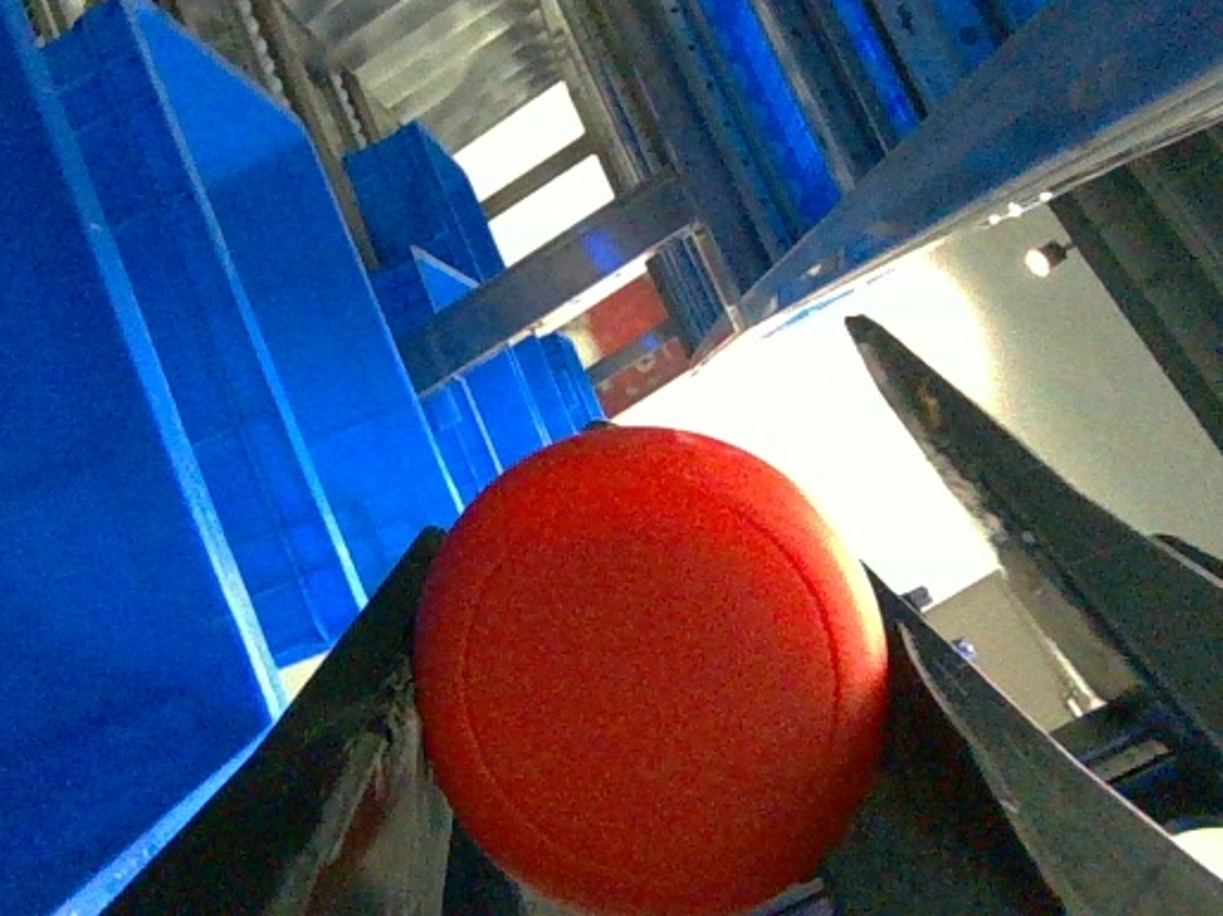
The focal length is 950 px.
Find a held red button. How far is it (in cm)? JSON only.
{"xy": [646, 700], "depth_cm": 7.1}
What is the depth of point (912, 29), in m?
0.344
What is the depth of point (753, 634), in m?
0.071
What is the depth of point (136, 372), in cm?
38.3
